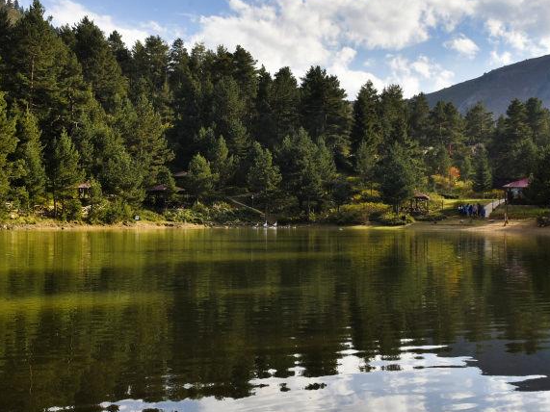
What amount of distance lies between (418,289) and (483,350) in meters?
7.24

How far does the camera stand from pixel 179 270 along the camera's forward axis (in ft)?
69.5

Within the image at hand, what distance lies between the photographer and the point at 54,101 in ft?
247

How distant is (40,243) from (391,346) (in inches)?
1204

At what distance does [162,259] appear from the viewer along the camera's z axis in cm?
2610

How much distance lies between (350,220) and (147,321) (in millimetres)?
70518

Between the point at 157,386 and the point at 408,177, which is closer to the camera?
the point at 157,386

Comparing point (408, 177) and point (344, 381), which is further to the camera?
point (408, 177)

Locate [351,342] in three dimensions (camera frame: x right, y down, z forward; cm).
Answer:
(130, 238, 1055)

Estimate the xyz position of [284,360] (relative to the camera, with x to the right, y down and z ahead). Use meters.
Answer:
(0.13, 2.35, 9.07)

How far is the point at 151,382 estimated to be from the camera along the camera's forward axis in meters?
7.67

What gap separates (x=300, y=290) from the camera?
16.7 meters

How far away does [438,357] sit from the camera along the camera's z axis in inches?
382

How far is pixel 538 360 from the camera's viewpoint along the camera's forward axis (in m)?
9.72

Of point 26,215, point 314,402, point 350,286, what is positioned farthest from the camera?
point 26,215

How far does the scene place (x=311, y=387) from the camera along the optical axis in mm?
7756

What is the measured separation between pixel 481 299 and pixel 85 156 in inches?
2572

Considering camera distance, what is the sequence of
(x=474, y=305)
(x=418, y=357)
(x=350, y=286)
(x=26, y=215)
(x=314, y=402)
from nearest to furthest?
1. (x=314, y=402)
2. (x=418, y=357)
3. (x=474, y=305)
4. (x=350, y=286)
5. (x=26, y=215)

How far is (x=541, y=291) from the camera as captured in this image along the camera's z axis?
1746cm

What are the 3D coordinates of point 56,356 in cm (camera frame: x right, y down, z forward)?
(-332, 230, 865)

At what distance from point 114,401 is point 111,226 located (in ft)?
201

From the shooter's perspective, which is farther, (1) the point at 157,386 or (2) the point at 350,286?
(2) the point at 350,286

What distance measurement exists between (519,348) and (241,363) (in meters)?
4.83
